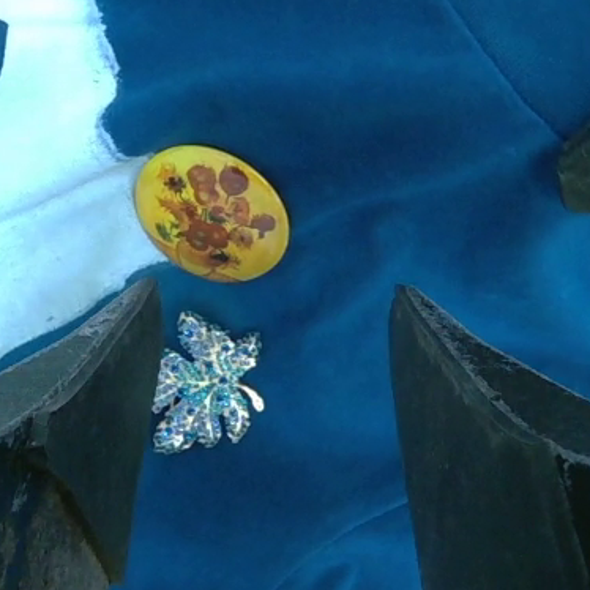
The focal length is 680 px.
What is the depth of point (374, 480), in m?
0.191
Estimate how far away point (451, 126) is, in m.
0.165
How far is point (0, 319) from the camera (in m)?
0.187
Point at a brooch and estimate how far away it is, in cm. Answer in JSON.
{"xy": [212, 213], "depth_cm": 18.5}
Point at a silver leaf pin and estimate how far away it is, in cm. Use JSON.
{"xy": [204, 382], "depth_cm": 19.6}
